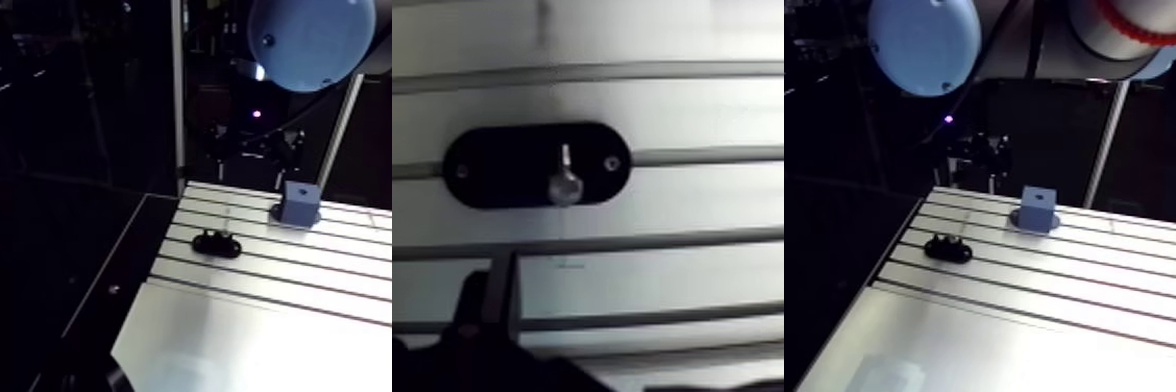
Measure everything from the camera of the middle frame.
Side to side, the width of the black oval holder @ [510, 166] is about 4.5 centimeters.
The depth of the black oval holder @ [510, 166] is 32.6 centimeters.
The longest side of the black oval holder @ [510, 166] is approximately 10.5 centimeters.
